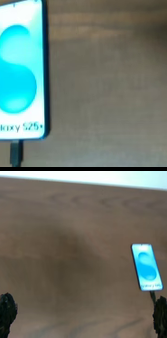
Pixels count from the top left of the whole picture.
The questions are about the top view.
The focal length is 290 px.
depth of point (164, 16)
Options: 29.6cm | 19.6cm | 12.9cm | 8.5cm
29.6cm
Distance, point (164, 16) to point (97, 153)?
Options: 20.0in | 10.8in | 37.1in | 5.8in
5.8in
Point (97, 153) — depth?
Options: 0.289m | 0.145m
0.289m
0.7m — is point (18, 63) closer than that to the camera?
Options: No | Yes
Yes
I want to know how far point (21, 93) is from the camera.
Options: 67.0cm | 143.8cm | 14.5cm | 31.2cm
31.2cm
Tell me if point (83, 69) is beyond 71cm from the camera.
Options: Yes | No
No
